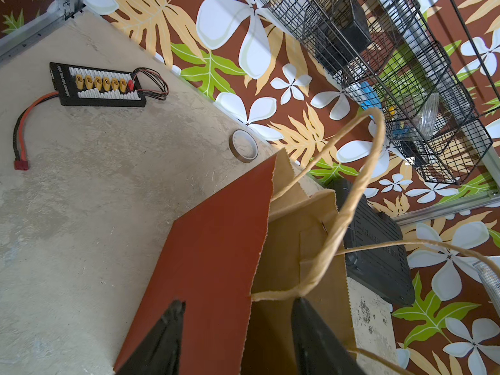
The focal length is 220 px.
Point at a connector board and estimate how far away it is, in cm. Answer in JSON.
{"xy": [87, 86], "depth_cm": 37.9}
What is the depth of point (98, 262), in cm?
31.1
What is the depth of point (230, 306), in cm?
15.0
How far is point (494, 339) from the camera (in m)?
0.58
